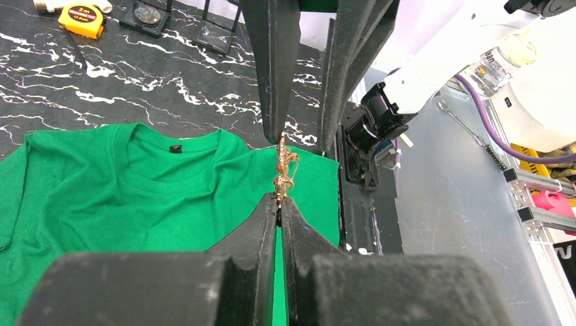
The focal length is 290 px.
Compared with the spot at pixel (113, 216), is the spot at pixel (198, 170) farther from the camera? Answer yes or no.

Yes.

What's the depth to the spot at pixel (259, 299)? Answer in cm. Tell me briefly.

Estimated at 5.6 centimetres.

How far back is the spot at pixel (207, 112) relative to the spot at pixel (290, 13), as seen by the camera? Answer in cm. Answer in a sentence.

Depth difference is 37.6 centimetres.

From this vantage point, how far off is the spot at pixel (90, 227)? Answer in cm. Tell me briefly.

Around 35.6 centimetres.

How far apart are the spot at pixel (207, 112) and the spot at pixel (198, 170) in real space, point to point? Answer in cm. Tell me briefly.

roughly 11.7 centimetres

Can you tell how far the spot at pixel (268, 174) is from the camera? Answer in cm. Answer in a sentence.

The camera is 48.3 centimetres from the spot at pixel (268, 174).

